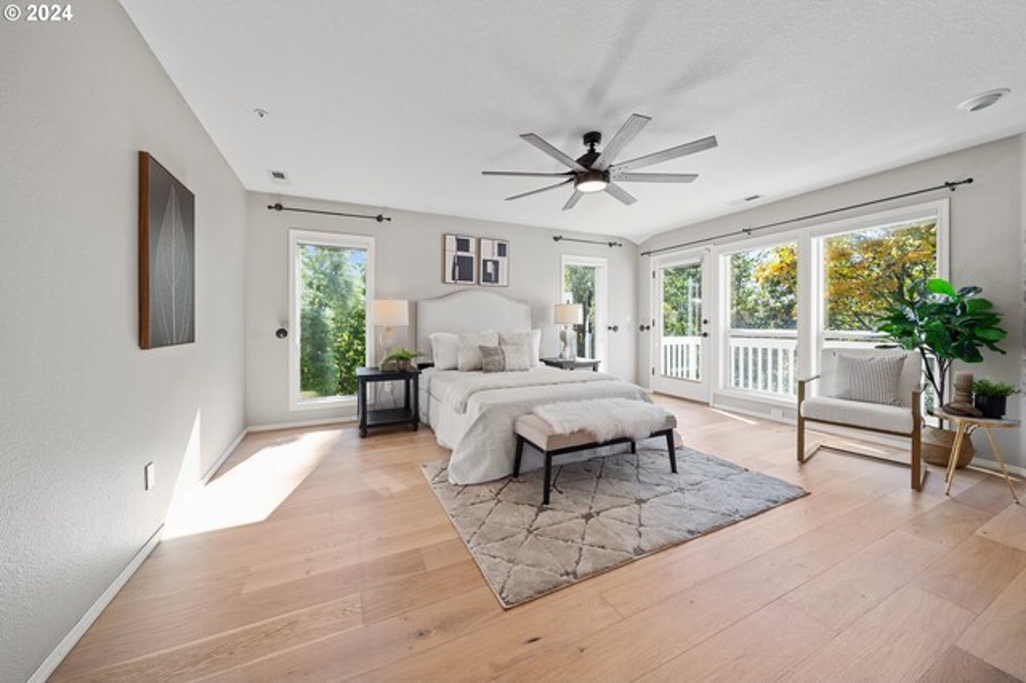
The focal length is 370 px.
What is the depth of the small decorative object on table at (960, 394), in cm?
265.0
